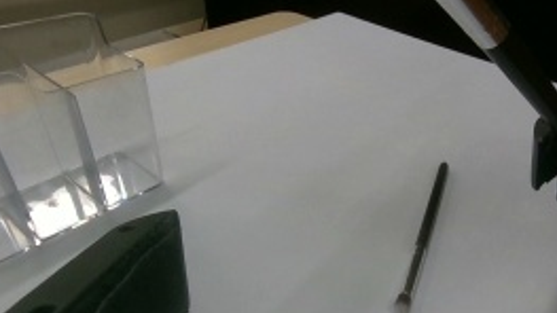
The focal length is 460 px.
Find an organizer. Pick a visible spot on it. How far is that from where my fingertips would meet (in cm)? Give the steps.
Where the fingertips would meet: pixel (387, 229), depth: about 11.4 cm
Organizer: pixel (28, 140), depth: about 22.7 cm
Ahead = object depth - fingertip depth = 22.7 - 11.4 = 11.3 cm
Right of the fingertips: about -16.9 cm
Down from the fingertips: about -3.6 cm
Straight-line distance = sqrt(ahead^2 + right^2 + down^2) = sqrt(11.3^2 + (-16.9)^2 + (-3.6)^2) = 20.6 cm
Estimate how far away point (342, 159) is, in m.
0.358
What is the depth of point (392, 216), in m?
0.309
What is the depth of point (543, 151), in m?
0.152
